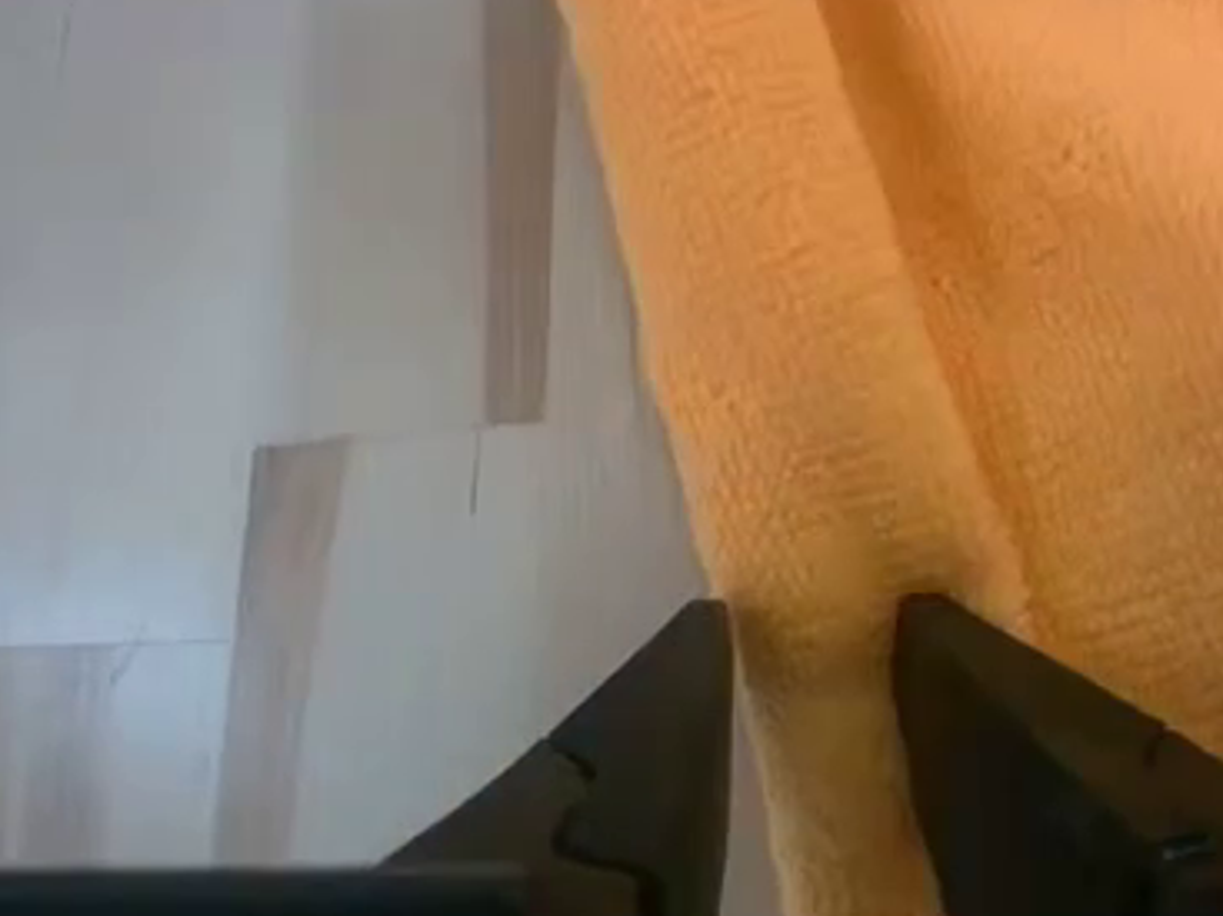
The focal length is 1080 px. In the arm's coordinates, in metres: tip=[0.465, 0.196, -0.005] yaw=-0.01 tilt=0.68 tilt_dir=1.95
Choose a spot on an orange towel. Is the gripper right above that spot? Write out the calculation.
Orange towel: at (1194, 178)
Spot straight below the gripper: (811, 632)
Error right in the image ≈ 0.041 m
Error up in the image ≈ 0.043 m
Image right, in the arm's axes = (cos(yaw), sin(yaw)) = (cos(-0.01), sin(-0.01)) = (1.000, -0.010)
Image up, in the arm's axes = (-sin(yaw), cos(yaw)) = (0.010, 1.000)
Move = error right · image right + error up · image up = 0.041 · (1.000, -0.010) + 0.043 · (0.010, 1.000) = (0.041, 0.043) m
New position = tip + move = (0.465, 0.196) + (0.041, 0.043) = (0.506, 0.239) m
Length of the move = √(0.041² + 0.043²) = 0.059 m
Lined up (within 0.02 m)? 0.059 ≥ 0.02, so no
